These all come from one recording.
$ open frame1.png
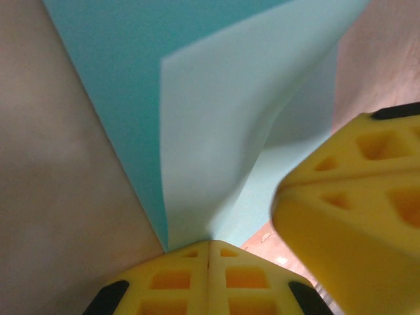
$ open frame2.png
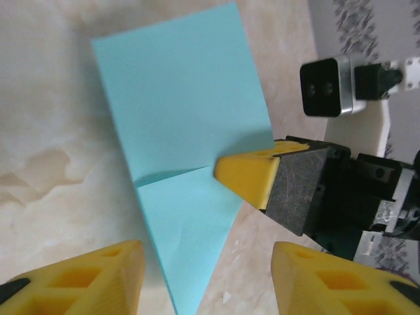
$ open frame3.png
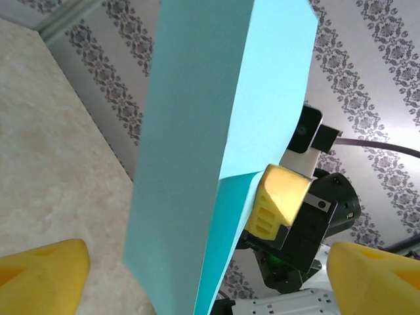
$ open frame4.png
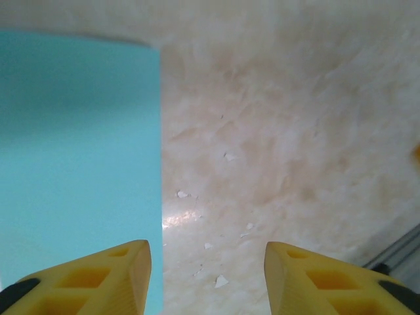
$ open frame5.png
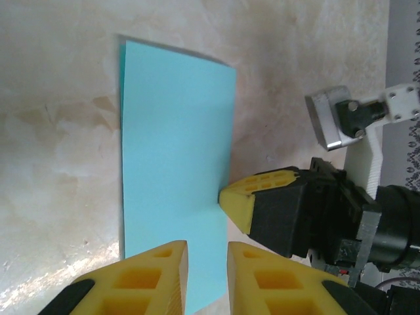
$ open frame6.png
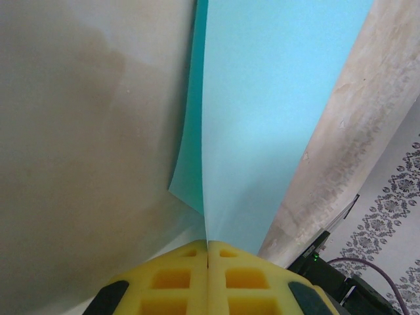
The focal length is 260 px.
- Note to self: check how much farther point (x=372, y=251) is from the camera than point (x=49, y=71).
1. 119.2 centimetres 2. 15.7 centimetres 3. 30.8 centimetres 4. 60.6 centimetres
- 4. 60.6 centimetres
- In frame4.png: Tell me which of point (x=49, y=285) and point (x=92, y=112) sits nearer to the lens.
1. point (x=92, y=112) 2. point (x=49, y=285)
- 2. point (x=49, y=285)
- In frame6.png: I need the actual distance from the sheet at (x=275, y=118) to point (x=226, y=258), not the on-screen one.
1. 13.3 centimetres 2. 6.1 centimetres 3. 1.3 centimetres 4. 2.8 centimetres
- 2. 6.1 centimetres
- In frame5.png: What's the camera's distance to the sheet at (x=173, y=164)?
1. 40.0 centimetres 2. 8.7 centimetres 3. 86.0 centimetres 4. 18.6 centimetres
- 4. 18.6 centimetres
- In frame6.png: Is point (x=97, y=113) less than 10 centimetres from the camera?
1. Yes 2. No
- 1. Yes
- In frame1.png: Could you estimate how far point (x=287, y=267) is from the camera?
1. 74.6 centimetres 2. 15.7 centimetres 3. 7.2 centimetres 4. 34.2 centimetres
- 2. 15.7 centimetres
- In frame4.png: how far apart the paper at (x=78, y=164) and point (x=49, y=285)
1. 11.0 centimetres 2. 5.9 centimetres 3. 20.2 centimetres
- 1. 11.0 centimetres
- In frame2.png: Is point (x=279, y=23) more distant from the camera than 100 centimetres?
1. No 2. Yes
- 1. No
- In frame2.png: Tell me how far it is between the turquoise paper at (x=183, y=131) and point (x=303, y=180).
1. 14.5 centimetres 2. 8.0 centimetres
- 2. 8.0 centimetres
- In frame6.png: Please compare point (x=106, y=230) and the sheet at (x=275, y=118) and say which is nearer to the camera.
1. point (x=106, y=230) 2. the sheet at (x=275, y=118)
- 1. point (x=106, y=230)
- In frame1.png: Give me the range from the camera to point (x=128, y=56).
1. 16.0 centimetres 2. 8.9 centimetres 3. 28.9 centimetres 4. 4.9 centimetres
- 4. 4.9 centimetres
